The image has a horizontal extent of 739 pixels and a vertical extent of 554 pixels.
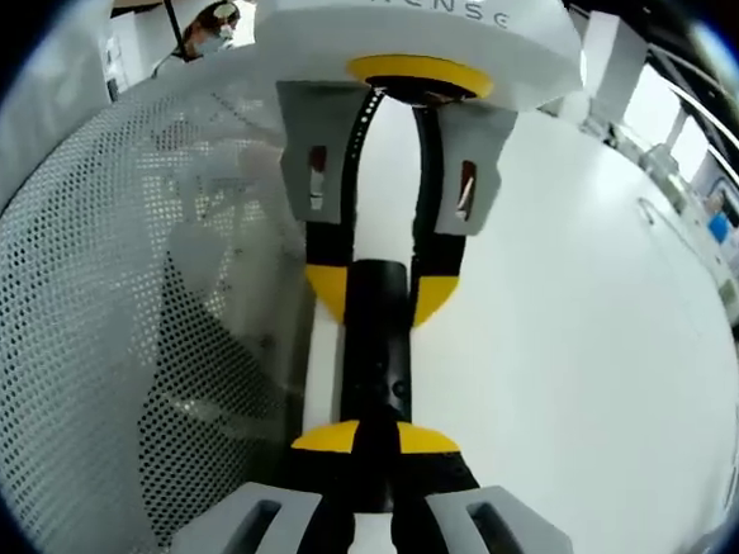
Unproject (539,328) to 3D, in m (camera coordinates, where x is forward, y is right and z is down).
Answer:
(0.173, 0.129, 0.038)

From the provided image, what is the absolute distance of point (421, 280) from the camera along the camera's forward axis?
0.131 metres

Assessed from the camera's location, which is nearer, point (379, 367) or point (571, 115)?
point (379, 367)

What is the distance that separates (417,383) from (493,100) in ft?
0.481

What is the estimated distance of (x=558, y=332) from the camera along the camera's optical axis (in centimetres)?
17.1

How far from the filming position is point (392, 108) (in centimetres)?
38.6

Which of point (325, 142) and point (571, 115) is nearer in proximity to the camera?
point (325, 142)

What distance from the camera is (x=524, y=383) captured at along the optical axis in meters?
0.148

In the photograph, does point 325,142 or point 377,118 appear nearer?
point 325,142

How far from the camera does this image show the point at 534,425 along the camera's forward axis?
0.431ft

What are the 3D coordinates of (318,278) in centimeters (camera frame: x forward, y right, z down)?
(13.4, -2.5, 0.1)

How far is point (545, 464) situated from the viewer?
0.115 meters

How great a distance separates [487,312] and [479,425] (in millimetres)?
80

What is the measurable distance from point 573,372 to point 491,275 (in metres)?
0.104

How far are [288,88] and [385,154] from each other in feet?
0.746

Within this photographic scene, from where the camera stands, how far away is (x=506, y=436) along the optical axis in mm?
128

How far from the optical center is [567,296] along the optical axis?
192 mm
